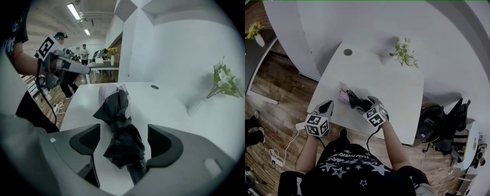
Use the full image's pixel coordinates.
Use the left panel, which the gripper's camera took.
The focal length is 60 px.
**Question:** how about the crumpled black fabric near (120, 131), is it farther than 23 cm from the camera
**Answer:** No

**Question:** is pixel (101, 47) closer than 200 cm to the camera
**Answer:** No

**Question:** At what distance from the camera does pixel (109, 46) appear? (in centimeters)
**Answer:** The camera sees pixel (109, 46) at a depth of 225.9 cm.

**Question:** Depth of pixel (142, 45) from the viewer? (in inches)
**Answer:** In camera coordinates, pixel (142, 45) has a depth of 16.8 in.

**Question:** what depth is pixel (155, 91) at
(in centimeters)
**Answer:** Pixel (155, 91) sits 34.2 cm from the camera.

